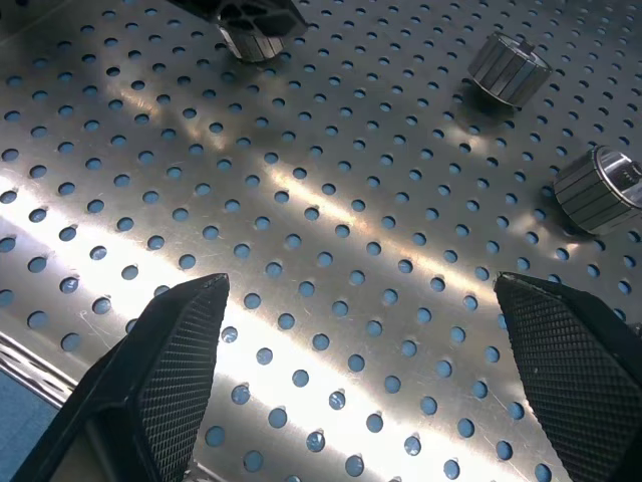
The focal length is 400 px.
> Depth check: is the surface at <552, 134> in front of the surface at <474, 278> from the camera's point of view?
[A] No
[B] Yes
A
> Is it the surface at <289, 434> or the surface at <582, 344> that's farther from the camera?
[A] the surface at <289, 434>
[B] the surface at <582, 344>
A
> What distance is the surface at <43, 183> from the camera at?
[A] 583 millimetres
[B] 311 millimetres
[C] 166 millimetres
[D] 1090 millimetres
C
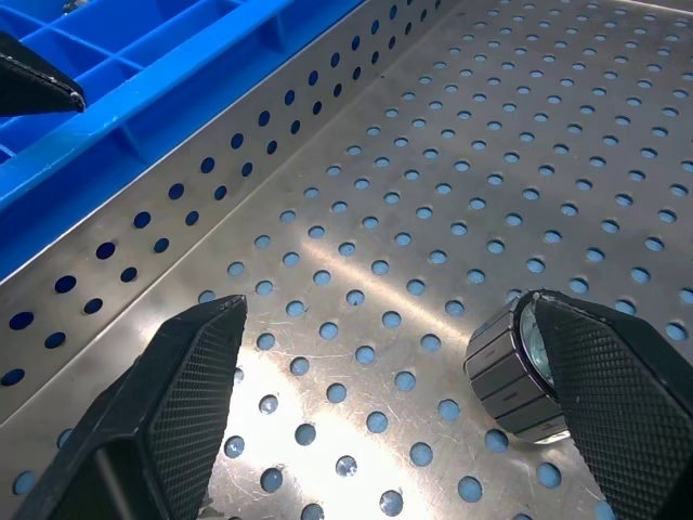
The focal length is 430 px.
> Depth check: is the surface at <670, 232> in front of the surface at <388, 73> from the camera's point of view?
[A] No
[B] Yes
B
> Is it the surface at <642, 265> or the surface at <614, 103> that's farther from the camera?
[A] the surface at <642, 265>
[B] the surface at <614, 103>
B
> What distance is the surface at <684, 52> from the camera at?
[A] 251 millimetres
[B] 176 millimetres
A
